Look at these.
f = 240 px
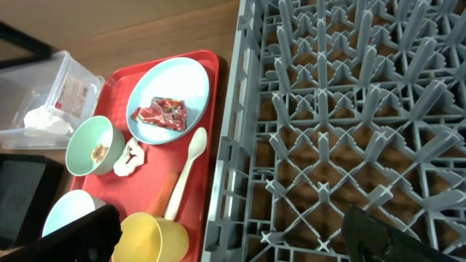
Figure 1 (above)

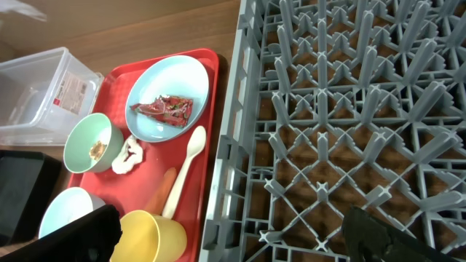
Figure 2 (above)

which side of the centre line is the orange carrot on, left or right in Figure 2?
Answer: Left.
